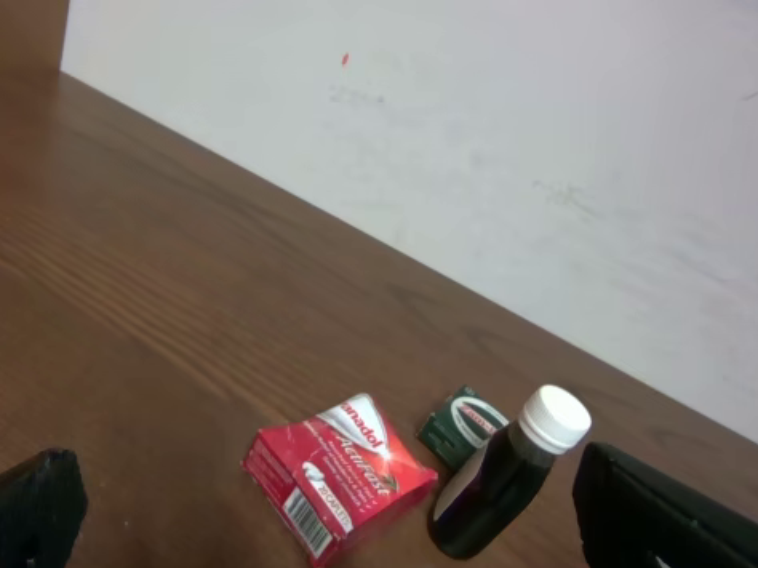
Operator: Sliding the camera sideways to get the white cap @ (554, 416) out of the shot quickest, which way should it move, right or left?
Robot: left
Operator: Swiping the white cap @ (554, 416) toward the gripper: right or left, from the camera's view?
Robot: left
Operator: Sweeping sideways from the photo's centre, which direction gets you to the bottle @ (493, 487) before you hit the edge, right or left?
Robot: right
